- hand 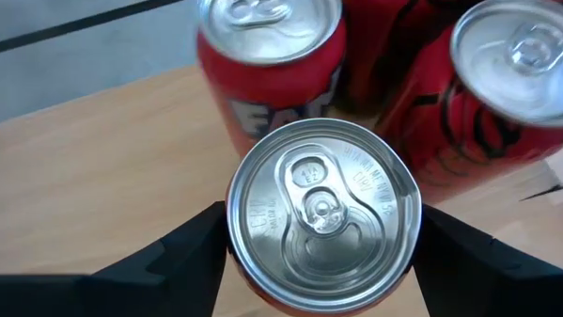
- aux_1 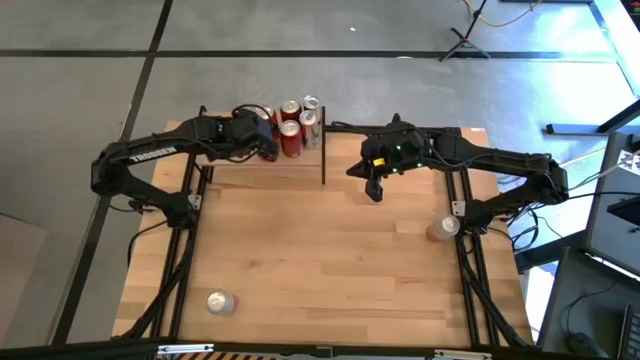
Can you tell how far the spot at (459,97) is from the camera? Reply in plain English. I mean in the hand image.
The spot at (459,97) sits about 10.8 cm away.
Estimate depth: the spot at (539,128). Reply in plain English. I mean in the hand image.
It's 10.0 cm away.
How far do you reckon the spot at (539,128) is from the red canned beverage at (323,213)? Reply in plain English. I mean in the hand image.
I get 7.8 cm.
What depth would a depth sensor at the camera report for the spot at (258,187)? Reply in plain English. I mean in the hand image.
Somewhere near 9.4 cm.
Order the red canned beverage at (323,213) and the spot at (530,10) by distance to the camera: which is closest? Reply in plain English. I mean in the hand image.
The red canned beverage at (323,213) is nearer.
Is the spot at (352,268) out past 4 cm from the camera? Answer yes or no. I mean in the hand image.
Yes.
